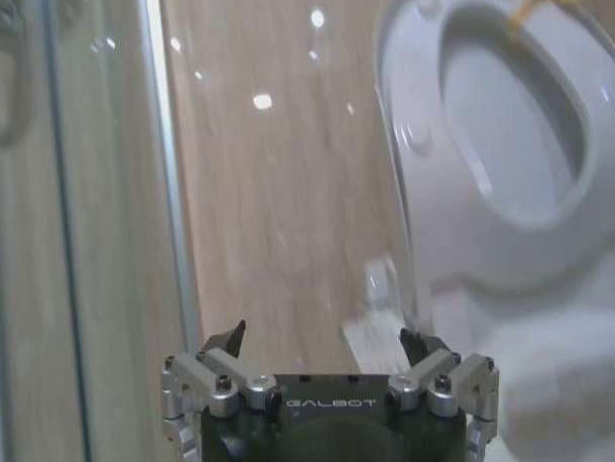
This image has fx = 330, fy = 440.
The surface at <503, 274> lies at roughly 45 centimeters from the camera.
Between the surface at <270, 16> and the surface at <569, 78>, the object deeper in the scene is the surface at <270, 16>.
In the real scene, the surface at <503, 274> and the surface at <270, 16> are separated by 79 centimeters, point to point.
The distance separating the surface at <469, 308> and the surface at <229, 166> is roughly 63 centimeters.
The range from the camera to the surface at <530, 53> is 52 centimeters.
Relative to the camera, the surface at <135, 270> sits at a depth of 75 centimeters.
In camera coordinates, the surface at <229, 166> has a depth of 87 centimeters.
